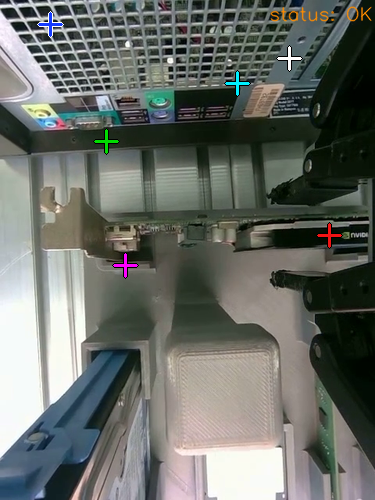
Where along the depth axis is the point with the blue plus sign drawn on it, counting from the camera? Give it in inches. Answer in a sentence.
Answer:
The point with the blue plus sign drawn on it sits about 5 in away.
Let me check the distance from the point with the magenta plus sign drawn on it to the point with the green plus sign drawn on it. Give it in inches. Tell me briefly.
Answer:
Looks like 3 in.
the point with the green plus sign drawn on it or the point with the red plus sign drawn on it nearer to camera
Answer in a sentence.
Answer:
That would be the point with the red plus sign drawn on it.
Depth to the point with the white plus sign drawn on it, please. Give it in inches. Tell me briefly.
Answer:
6 in.
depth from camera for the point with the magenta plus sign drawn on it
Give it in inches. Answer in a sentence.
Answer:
It's 7 in away.
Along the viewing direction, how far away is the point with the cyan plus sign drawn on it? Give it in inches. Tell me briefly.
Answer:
Around 6 in.
